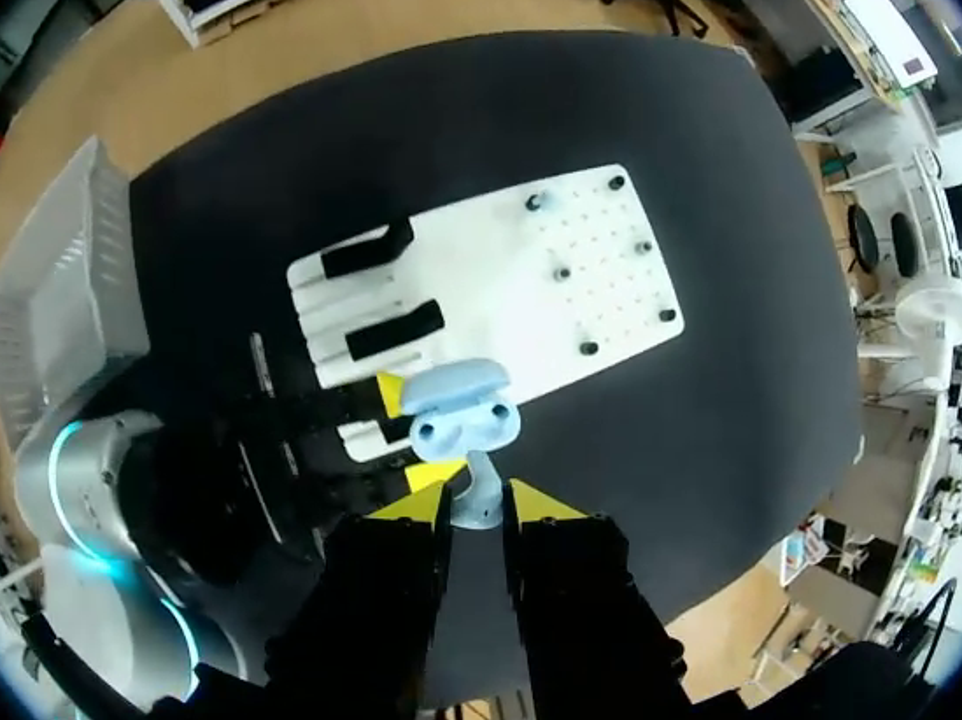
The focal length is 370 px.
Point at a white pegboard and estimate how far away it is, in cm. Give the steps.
Position in the image: (545, 284)
Edges: (453, 205), (518, 401)
Size in pixels = sqrt((518 - 453)^2 + (401 - 205)^2) = 206 px
Physical size: about 15.8 cm
Distance from the camera = focal length * physical size / size in pixels = 370 * 15.8 / 206 = 28.4 cm
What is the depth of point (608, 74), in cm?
29.6
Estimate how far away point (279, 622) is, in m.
0.247
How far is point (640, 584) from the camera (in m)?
0.303
